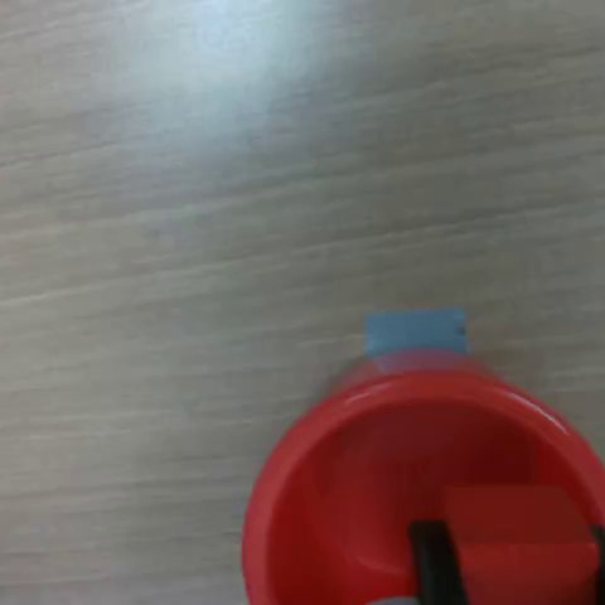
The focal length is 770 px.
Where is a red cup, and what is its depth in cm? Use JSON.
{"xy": [421, 422], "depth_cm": 25.9}
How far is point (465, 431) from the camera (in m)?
0.258
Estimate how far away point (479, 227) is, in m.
0.255
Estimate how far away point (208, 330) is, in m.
0.264
